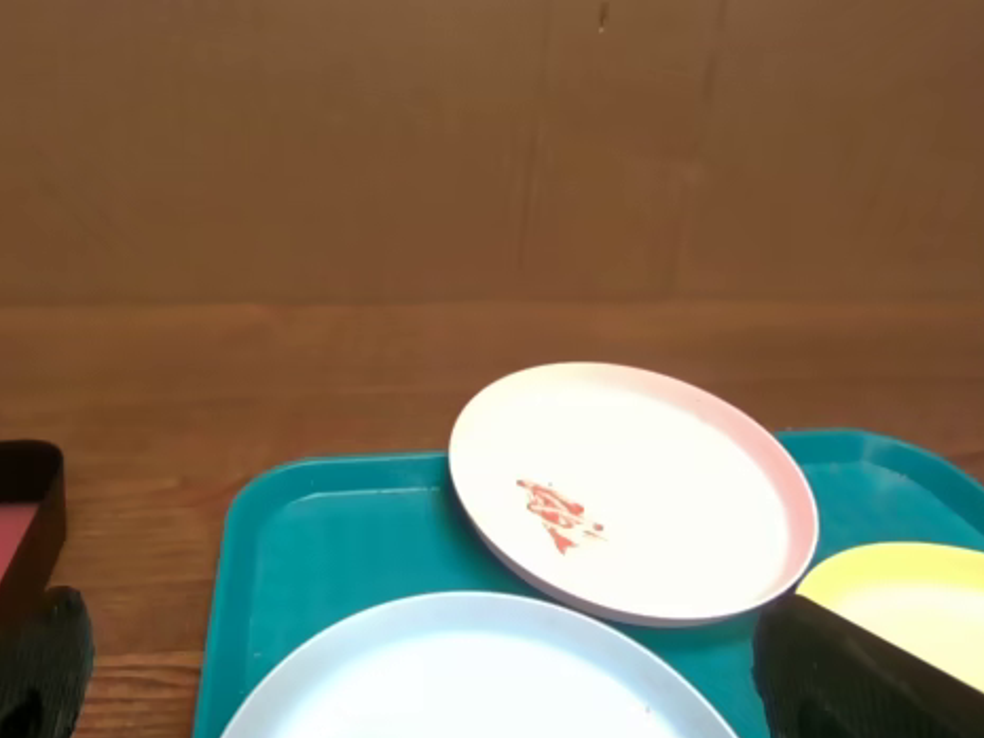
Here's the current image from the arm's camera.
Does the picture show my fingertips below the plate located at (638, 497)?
Yes.

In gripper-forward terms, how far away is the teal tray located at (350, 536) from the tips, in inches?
The teal tray located at (350, 536) lies ahead of the gripper tips, along the gripper axis, by 8.2 inches.

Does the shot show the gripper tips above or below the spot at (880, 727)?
In the shot, the gripper tips are above the spot at (880, 727).

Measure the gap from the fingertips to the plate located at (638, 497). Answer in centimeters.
Distance from the claw tips to the plate located at (638, 497) is estimated at 30.2 centimeters.

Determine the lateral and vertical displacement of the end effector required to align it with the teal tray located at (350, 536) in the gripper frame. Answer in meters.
The alignment correction needed for the teal tray located at (350, 536) in gripper coordinates is 0.038 meters left and 0.151 meters down.

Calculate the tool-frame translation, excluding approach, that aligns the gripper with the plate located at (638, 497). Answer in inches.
Aligning the claw with the plate located at (638, 497) in the gripper's own frame takes 4.5 inches right and 5.8 inches down.

